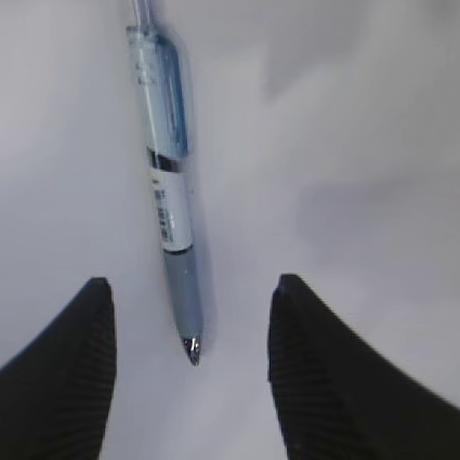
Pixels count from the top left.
Camera-to-blue-grey pen near column 154, row 53 range?
(a) 18.3 centimeters (b) 34.6 centimeters (c) 65.3 centimeters
(a)
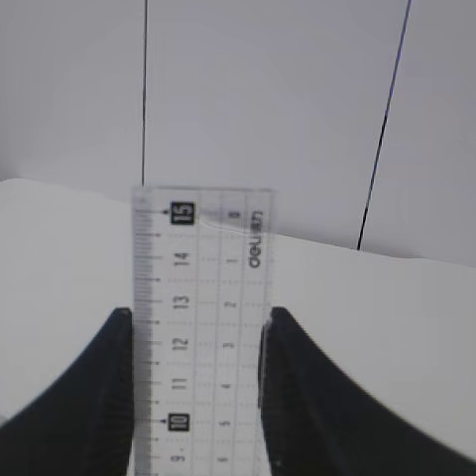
Camera-to-ruler near column 202, row 240 range?
(a) 11.4 centimeters (b) 7.0 centimeters (c) 18.5 centimeters (d) 4.3 centimeters
(a)
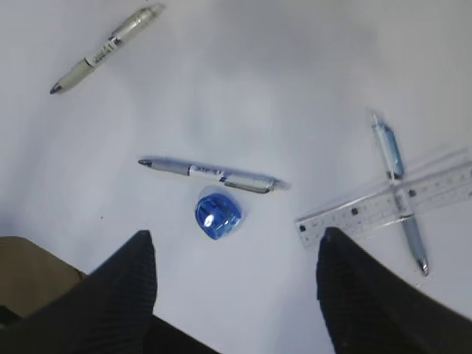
Camera-to-ruler near column 448, row 187 range?
(a) 21.2 centimeters (b) 45.8 centimeters (c) 14.5 centimeters (d) 31.2 centimeters
(d)
